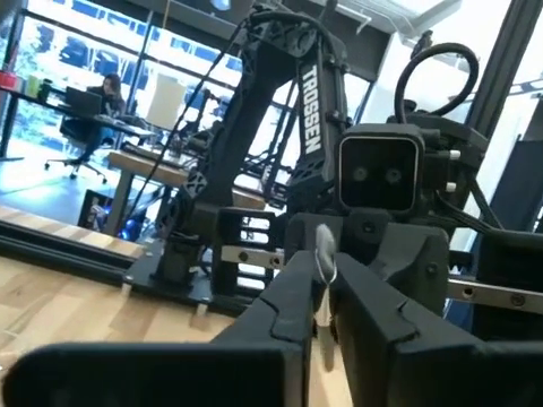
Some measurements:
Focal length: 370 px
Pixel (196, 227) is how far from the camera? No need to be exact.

Somewhere near 21 in.

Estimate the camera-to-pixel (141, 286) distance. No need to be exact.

It's 20 in away.

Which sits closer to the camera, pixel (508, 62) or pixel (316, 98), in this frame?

Pixel (316, 98) is closer to the camera.

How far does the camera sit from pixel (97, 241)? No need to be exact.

Looks like 25 in.

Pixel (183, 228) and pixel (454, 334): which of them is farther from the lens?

I think pixel (183, 228).

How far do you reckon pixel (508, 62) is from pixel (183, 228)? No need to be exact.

About 20 in apart.

